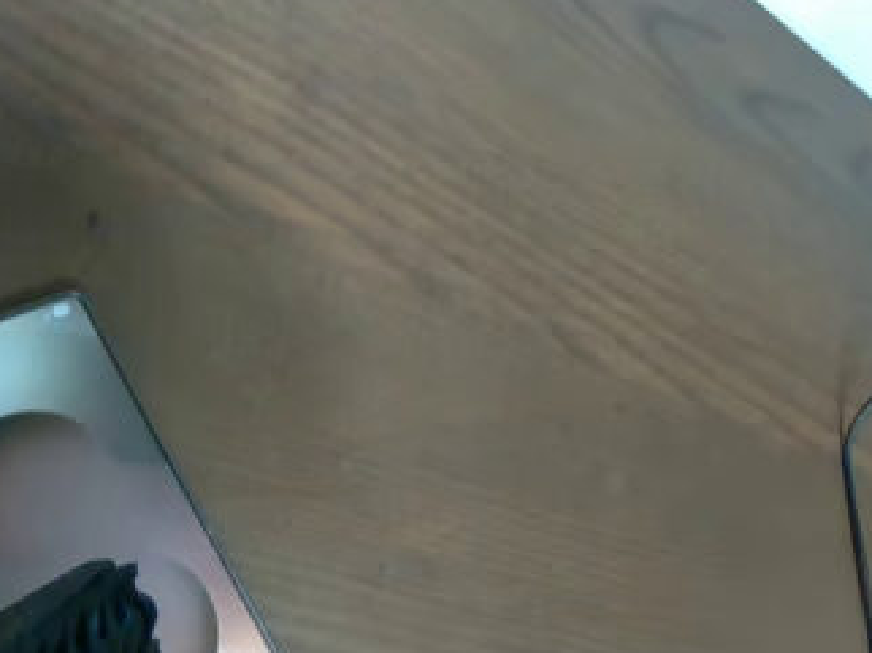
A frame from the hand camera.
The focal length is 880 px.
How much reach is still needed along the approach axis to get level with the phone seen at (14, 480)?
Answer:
13.7 cm
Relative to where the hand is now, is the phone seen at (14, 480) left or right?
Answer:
left
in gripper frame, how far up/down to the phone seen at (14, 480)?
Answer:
8.7 cm down
